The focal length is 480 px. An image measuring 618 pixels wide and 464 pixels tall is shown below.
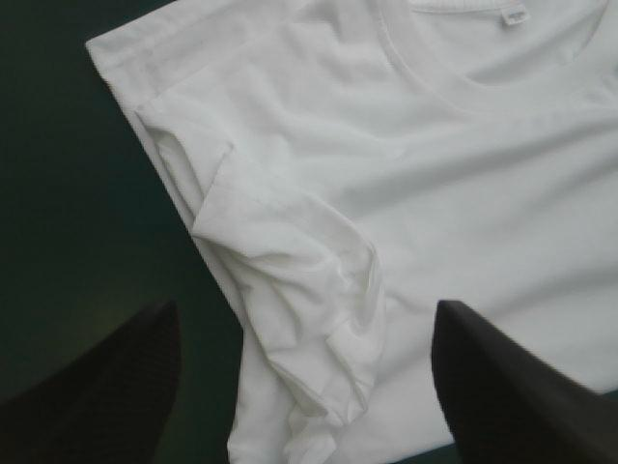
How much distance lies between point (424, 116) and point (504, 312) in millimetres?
135

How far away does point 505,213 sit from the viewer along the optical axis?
0.31m

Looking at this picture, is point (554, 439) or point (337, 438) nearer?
point (554, 439)

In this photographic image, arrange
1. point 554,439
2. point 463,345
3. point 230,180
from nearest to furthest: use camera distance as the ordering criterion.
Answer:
1. point 554,439
2. point 463,345
3. point 230,180

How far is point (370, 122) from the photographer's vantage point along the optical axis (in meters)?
0.31

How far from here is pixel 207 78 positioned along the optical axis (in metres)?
0.31

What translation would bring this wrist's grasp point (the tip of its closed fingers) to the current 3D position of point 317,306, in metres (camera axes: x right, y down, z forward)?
(0.006, 0.028, 0.169)

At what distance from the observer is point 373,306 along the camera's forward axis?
11.83 inches

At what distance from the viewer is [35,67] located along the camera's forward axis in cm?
31.5

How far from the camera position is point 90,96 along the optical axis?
1.029 feet

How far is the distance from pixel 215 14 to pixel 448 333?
0.28 m

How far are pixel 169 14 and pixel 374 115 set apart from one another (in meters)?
0.15

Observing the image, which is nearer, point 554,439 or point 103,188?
point 554,439

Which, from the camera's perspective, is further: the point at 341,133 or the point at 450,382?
the point at 341,133

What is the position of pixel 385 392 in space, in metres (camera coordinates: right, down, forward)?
(0.051, 0.116, 0.302)

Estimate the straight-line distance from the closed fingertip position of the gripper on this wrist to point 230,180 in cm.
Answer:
16.8

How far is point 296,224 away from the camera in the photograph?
0.28 meters

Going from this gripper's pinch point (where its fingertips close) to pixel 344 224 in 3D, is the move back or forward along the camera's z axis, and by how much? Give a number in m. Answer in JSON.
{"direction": "forward", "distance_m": 0.179}

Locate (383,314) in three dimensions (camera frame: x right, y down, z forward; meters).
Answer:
(0.050, 0.068, 0.303)

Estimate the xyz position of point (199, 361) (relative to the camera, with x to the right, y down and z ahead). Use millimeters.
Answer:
(-67, 97, 305)

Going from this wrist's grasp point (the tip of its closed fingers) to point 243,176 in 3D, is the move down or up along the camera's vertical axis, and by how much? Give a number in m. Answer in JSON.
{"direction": "up", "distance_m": 0.050}

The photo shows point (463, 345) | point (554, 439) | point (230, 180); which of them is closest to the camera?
point (554, 439)

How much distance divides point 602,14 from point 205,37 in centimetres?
26.0

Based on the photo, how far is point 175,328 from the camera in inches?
4.52

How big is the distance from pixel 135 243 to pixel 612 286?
304 millimetres

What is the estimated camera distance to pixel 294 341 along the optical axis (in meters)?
0.30

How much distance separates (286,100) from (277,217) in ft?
0.28
